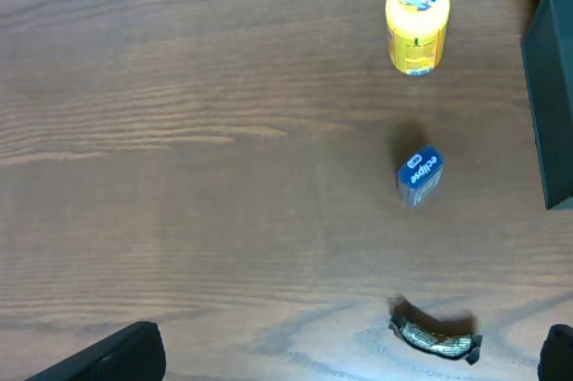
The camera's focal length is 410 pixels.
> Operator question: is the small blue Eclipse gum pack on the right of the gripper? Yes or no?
yes
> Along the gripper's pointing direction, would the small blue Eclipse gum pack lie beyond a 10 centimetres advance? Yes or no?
yes
